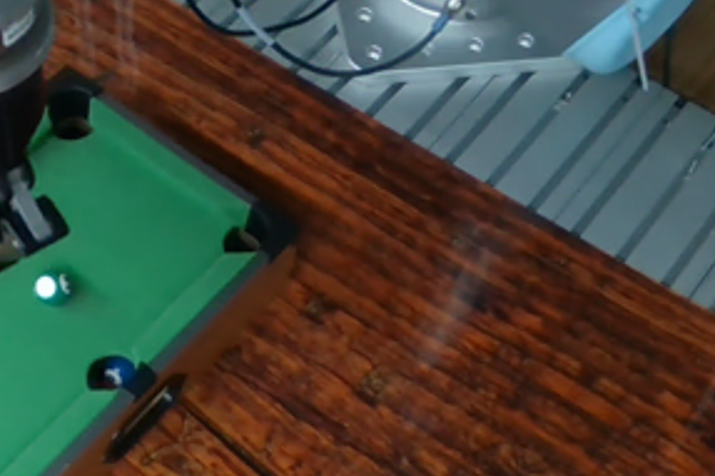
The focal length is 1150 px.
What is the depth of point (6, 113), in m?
0.516
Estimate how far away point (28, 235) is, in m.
0.553
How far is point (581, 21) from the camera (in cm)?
87.7
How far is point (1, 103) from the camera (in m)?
0.510
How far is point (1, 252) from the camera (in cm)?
59.1
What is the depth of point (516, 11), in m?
0.930
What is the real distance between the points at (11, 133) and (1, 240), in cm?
7.0
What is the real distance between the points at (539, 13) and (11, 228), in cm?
53.1
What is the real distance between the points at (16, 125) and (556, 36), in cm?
54.1
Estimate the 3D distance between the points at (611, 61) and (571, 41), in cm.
3.4
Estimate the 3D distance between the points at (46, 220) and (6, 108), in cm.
6.4
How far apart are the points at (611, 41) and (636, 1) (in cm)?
3.3
